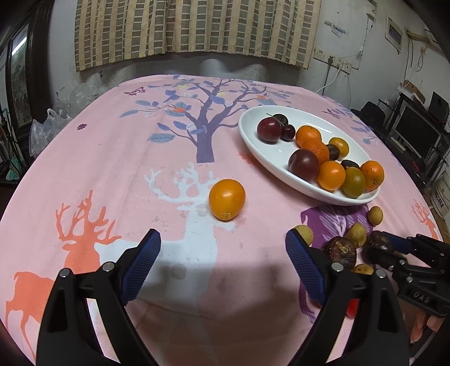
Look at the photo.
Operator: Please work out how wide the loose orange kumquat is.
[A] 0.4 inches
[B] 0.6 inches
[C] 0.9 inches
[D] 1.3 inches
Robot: [D] 1.3 inches
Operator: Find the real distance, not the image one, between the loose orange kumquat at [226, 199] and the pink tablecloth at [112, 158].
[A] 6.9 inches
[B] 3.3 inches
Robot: [A] 6.9 inches
